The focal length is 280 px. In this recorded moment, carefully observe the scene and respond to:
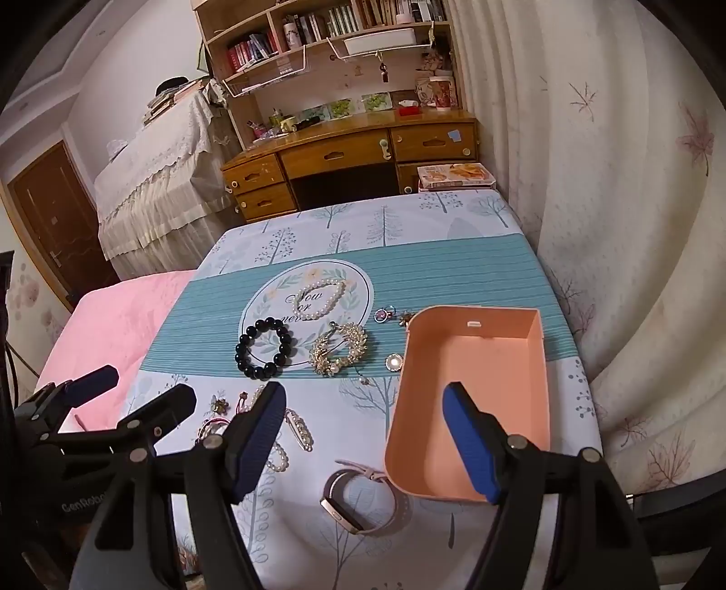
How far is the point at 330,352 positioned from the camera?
32.0 cm

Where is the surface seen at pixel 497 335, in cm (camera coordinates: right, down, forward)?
(14.2, 2.4, 27.4)

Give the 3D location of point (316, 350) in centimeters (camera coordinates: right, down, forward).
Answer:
(-5.5, 4.4, 31.7)

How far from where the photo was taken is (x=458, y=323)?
27.6 centimetres

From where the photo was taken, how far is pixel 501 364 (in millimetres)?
258

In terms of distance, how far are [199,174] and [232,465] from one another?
60.03 inches

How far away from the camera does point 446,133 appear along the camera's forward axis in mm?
878

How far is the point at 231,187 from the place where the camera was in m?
1.186

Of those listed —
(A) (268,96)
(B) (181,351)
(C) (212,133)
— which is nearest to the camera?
(B) (181,351)

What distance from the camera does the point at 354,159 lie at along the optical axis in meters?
1.032

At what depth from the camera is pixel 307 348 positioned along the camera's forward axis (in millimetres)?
331

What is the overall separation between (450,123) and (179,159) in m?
1.351

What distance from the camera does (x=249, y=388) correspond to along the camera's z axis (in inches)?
12.17

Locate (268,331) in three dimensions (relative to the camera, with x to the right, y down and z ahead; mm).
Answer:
(-133, 26, 367)

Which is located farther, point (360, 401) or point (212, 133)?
point (212, 133)

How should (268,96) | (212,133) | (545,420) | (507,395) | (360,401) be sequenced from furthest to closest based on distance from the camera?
(268,96)
(212,133)
(360,401)
(507,395)
(545,420)

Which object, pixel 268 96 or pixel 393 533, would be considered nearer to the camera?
pixel 393 533

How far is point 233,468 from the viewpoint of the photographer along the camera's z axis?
65 mm

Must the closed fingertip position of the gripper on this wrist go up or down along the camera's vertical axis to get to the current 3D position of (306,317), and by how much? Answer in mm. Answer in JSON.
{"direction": "up", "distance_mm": 31}

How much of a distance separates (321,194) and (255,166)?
354 mm

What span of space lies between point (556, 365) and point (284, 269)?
1.395 feet

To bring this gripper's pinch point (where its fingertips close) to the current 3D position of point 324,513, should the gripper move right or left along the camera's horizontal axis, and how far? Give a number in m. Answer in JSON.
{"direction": "left", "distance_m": 0.037}

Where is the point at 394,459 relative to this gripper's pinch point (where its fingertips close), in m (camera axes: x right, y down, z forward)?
(0.022, 0.079, 0.067)

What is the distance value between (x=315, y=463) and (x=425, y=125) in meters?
1.111

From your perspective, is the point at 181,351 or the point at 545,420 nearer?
the point at 545,420

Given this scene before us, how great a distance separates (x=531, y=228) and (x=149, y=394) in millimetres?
885

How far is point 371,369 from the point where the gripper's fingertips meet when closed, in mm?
166
